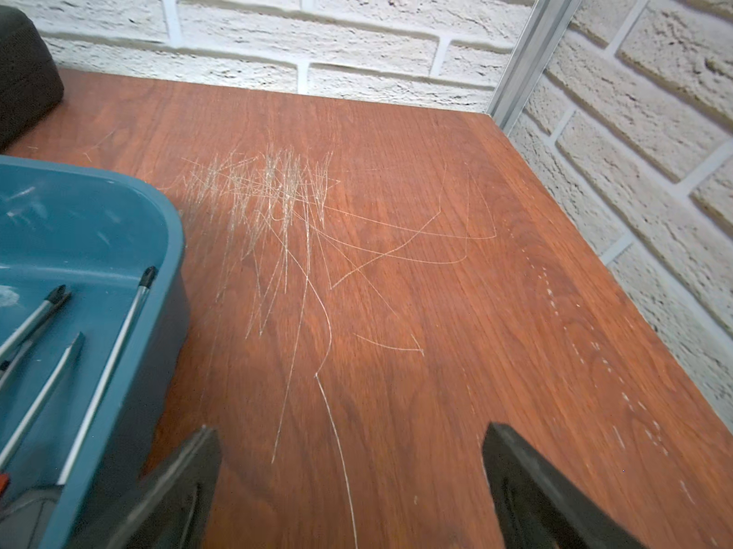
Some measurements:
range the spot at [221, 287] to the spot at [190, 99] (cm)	24.4
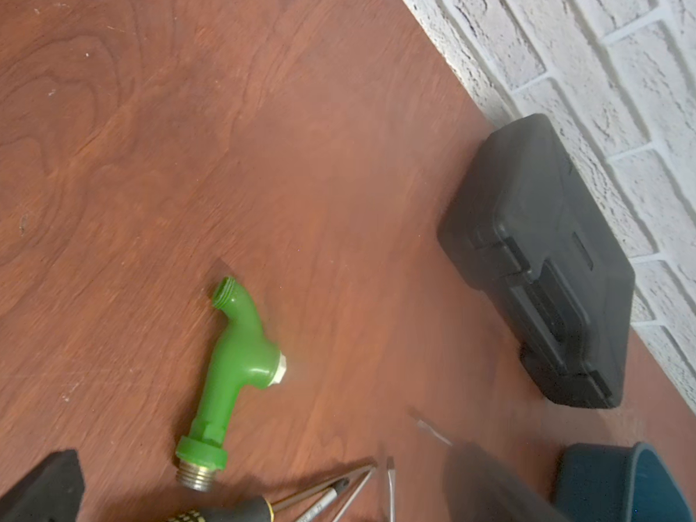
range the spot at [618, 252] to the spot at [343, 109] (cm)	36.1
